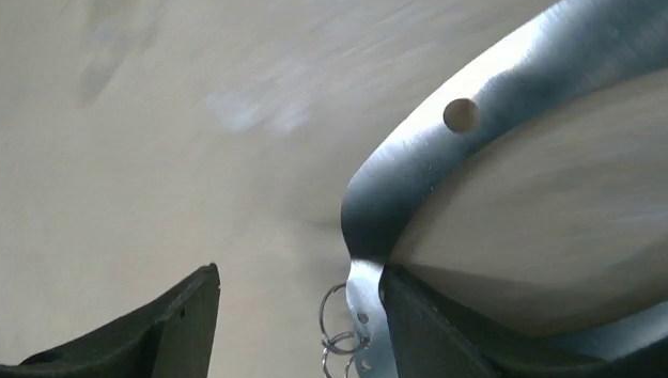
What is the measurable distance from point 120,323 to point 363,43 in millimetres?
98

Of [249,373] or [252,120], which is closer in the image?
[252,120]

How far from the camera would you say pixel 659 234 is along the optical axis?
115mm

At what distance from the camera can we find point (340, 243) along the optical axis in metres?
0.161

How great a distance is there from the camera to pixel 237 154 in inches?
6.72

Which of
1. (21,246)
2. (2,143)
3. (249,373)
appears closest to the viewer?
(249,373)

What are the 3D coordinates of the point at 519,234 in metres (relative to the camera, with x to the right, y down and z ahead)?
(0.051, 0.012, 0.131)

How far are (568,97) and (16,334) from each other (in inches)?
14.58

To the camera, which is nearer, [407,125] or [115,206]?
[407,125]

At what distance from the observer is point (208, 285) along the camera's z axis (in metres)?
0.125

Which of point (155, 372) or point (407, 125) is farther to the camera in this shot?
point (407, 125)

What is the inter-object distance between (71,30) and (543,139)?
0.632 feet

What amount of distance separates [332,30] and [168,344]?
98 mm

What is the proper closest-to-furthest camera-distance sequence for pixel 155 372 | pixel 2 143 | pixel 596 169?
pixel 155 372 → pixel 596 169 → pixel 2 143

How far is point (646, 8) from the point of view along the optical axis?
104 millimetres

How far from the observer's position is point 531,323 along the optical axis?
0.449ft

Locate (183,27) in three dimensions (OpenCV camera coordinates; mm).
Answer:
(-55, -59, 165)

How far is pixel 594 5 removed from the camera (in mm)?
108

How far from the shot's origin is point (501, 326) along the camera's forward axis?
0.306ft

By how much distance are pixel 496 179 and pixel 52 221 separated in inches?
9.20

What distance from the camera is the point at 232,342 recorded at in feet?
0.667

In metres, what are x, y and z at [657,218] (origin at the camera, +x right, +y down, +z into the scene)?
(0.077, 0.007, 0.115)
